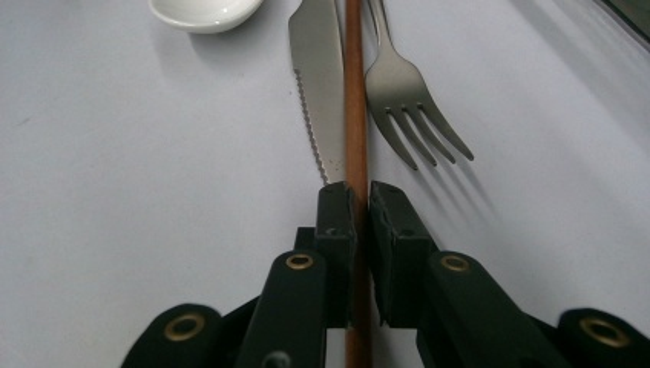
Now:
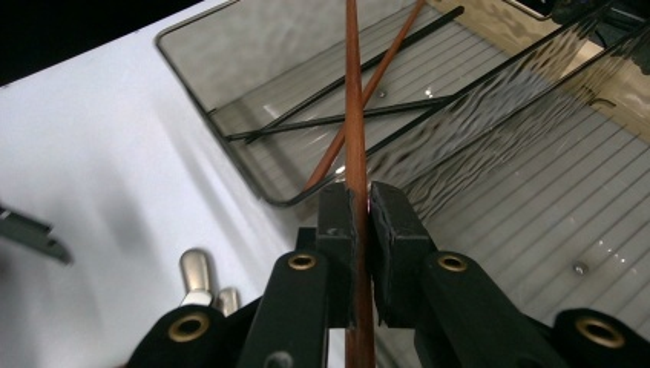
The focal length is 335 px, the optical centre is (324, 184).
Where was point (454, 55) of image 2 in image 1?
out of view
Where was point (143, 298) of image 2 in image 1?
out of view
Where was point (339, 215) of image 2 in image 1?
on the gripper
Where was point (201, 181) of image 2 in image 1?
out of view
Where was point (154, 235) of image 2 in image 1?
out of view
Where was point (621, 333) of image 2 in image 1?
on the gripper
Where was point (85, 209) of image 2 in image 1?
out of view
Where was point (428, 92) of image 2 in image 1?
out of view
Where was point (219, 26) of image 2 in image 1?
out of view
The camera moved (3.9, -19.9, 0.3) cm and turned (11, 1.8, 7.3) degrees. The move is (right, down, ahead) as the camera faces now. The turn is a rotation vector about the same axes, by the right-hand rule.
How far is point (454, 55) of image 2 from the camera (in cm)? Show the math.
In image 1: out of view, so can't triangulate
Depth by eye ≈ 28.5 cm
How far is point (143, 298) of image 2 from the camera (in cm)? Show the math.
In image 1: out of view, so can't triangulate
Depth by eye ≈ 20.6 cm
